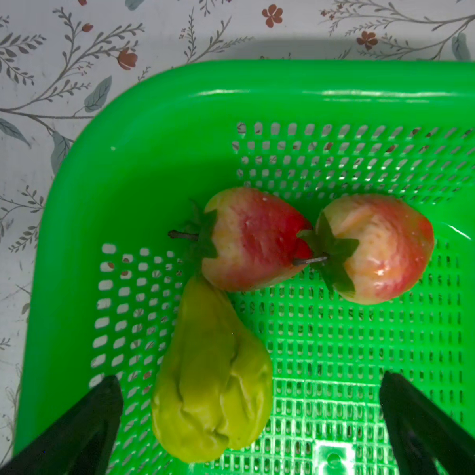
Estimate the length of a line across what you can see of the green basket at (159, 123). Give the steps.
True size: about 20.3 cm
Edge pixels: (323, 61), (323, 441)
Apparent size = 441 - 61 = 380 px
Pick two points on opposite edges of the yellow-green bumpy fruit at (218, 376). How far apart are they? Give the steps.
True size: about 6.0 cm
Edge pixels: (163, 359), (272, 393)
Apparent size = sqrt((272 - 163)^2 + (393 - 359)^2) = 114 px
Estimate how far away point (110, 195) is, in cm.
10.8
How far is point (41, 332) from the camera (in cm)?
9.5
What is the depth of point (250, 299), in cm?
18.4
